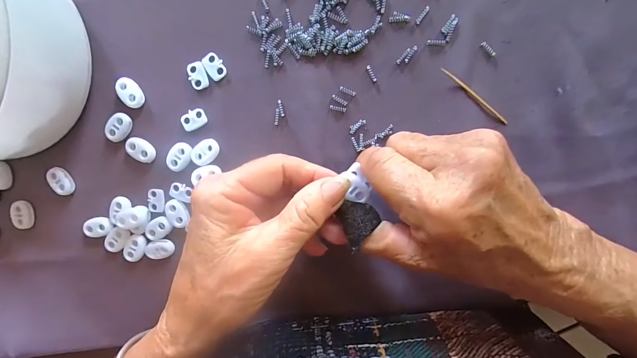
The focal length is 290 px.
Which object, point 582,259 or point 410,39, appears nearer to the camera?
point 582,259

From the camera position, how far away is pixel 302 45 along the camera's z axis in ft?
0.64

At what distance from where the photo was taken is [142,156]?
0.697 ft

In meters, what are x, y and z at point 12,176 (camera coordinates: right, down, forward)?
(-0.242, -0.002, 0.226)

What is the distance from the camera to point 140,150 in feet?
0.69

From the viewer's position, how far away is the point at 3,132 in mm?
160

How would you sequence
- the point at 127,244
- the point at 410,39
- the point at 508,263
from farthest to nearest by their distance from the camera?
1. the point at 127,244
2. the point at 410,39
3. the point at 508,263

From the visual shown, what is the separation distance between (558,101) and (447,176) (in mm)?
132

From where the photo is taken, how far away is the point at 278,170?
0.16 metres

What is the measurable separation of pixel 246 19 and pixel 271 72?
1.51 inches

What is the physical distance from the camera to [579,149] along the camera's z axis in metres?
0.20

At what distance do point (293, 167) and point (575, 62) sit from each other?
0.20 meters

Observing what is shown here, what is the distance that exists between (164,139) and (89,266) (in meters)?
0.12

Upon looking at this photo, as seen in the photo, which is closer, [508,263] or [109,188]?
[508,263]

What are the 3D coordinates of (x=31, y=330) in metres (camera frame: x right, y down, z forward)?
(-0.242, 0.128, 0.242)

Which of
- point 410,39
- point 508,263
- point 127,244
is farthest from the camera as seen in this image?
point 127,244

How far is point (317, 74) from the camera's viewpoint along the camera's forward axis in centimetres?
20.1

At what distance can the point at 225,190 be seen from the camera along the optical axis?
5.70 inches

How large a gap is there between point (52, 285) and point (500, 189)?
0.33m

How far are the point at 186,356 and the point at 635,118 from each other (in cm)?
30.6

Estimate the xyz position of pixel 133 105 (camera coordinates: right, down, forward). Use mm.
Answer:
(-135, -54, 209)

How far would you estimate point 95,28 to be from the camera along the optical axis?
0.677 feet

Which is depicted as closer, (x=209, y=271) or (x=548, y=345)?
(x=209, y=271)
